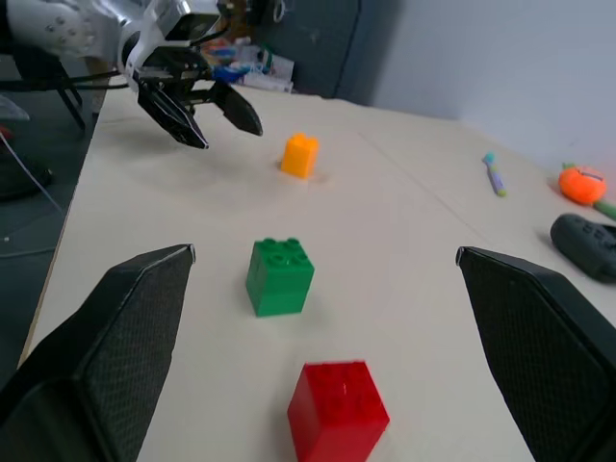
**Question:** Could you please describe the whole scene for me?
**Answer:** A pale tabletop holds a red, a green and an orange-yellow toy block, set out in a rough line leading away from the camera. Another robot arm with a dark gripper reaches in from the upper left, and a few other items, including a round orange object and a dark one, lie toward the right. The dark fingers of the camera's own gripper show at both sides.

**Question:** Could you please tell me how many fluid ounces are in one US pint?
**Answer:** 16 fluid ounces

**Question:** Find the depth of the point at (256, 126). Use a full sentence.
**Answer:** Measured from the camera, the point at (256, 126) is 14.2 in away.

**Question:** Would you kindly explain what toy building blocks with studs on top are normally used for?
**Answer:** They are normally used for stacking and joining together to build things in play.

**Question:** Tell me the distance from the camera to the red cube near (338, 410). Use a full sentence.
**Answer:** The distance from the camera to the red cube near (338, 410) is 6.0 in.

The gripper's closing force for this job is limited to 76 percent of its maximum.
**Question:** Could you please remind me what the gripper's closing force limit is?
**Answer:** 76 percent of maximum

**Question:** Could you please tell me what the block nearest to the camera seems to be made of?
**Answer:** It seems to be made of plastic.

**Question:** How far into the scene is the point at (362, 413), counting from the camera? Tell me briefly.
**Answer:** The depth at the point at (362, 413) is 6.0 in.

